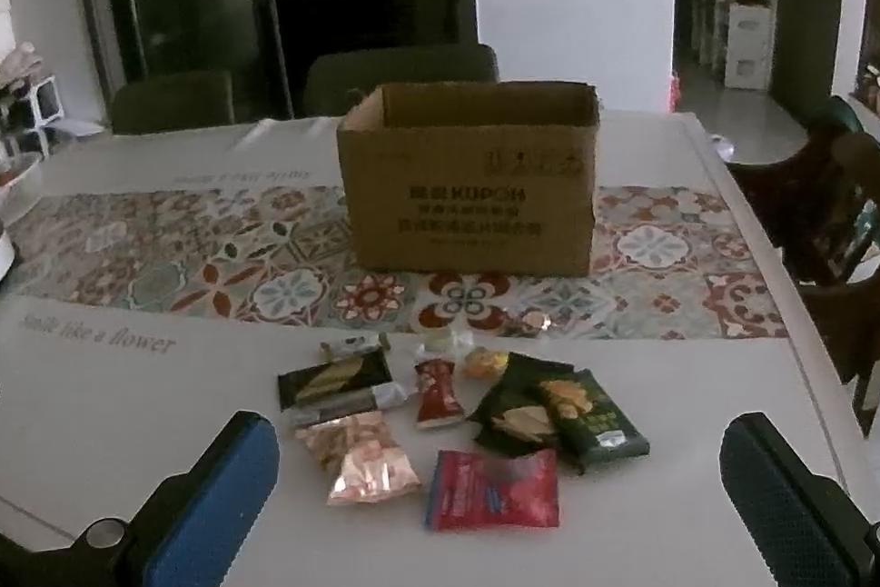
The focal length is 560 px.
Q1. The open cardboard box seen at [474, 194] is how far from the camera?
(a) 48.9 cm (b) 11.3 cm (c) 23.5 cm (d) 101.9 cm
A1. a

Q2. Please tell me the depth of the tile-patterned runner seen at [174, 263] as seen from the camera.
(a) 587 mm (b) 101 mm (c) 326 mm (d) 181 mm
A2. a

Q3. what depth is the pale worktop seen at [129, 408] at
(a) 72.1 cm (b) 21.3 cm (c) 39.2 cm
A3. c

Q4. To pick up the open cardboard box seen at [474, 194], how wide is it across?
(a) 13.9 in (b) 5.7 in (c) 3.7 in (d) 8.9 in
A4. d

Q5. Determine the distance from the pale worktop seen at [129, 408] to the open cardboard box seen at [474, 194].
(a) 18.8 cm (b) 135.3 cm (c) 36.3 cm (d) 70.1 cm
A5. c

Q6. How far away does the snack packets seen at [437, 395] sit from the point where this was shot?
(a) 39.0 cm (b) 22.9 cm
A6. a

